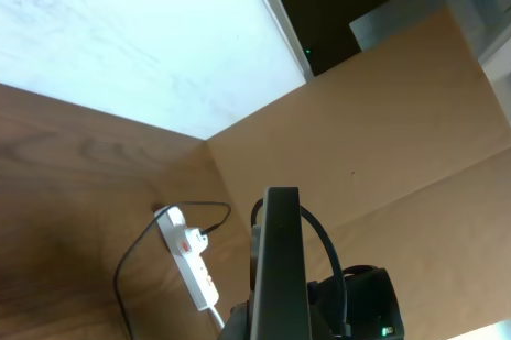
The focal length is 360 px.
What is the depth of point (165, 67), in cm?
62.0
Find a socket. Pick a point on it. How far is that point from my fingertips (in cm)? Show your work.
Where the fingertips would meet: at (283, 324), depth ~ 9.5 cm
Socket: at (191, 259), depth ~ 66.7 cm
Ahead = object depth - fingertip depth = 66.7 - 9.5 = 57.2 cm
Right of the fingertips ~ -17.8 cm
Down from the fingertips ~ 7.9 cm
Total distance = sqrt(ahead**2 + right**2 + down**2) = sqrt(57.2**2 + (-17.8)**2 + 7.9**2) = 60.4 cm
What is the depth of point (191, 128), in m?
0.953
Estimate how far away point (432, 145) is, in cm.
93.9
